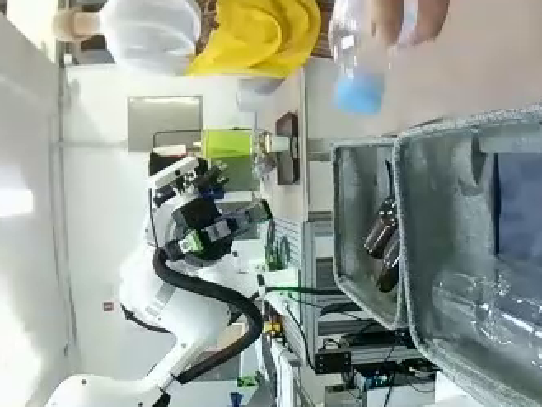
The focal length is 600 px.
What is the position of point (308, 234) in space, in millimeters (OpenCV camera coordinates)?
(139, 115, 2193)

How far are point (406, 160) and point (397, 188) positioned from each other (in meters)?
0.030

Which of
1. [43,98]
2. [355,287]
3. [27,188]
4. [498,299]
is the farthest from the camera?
[43,98]

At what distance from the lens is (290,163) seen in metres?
2.235

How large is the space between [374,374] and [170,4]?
5.546ft

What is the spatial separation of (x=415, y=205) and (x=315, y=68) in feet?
5.677

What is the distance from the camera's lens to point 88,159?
5284 millimetres

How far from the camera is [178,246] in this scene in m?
0.784

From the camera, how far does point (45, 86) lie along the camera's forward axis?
4.946m

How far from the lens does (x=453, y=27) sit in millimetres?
656

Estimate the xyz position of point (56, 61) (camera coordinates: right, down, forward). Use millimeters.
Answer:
(-2039, -1376, 5354)

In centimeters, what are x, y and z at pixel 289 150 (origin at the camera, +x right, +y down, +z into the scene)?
(6.6, -19.9, 223.6)

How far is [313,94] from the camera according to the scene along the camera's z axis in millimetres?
2178

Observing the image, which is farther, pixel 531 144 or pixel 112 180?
pixel 112 180

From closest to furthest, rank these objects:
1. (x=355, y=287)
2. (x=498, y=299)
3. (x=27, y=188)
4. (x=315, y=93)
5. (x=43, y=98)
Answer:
(x=498, y=299), (x=355, y=287), (x=315, y=93), (x=27, y=188), (x=43, y=98)

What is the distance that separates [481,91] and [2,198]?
3.708m

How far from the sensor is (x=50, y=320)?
4283mm

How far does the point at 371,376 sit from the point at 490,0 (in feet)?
6.409

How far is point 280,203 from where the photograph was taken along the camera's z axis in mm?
2470

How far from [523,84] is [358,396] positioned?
211.2cm

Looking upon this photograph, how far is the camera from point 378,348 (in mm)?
2243

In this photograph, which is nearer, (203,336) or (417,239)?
(417,239)

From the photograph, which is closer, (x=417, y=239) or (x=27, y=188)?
(x=417, y=239)
